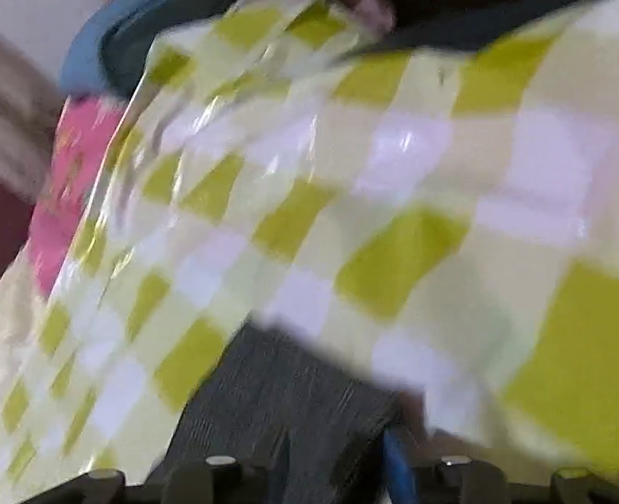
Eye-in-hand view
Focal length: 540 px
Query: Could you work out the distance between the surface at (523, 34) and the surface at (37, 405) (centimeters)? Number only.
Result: 56
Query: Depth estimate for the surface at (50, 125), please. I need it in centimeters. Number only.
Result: 197
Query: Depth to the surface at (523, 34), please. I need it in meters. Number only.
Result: 0.24
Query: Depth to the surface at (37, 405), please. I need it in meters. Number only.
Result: 0.51
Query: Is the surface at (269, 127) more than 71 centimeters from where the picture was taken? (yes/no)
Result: no
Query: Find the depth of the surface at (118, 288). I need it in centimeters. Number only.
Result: 47
